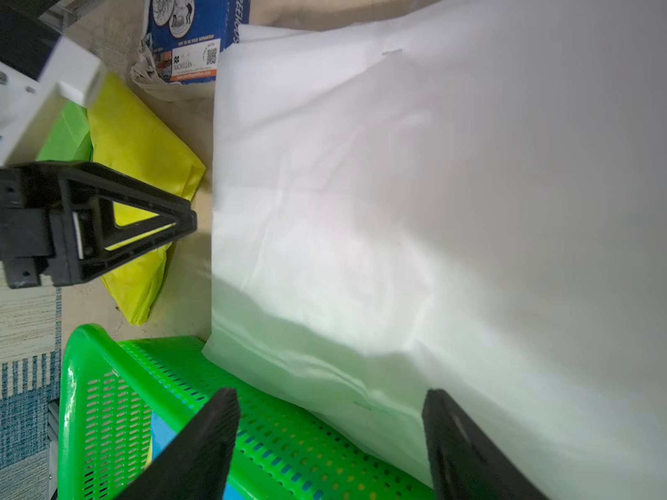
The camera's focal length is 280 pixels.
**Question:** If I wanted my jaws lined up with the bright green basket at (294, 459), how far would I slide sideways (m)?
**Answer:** It's 0.023 m to the left.

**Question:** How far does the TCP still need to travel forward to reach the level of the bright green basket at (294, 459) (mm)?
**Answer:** 36 mm forward.

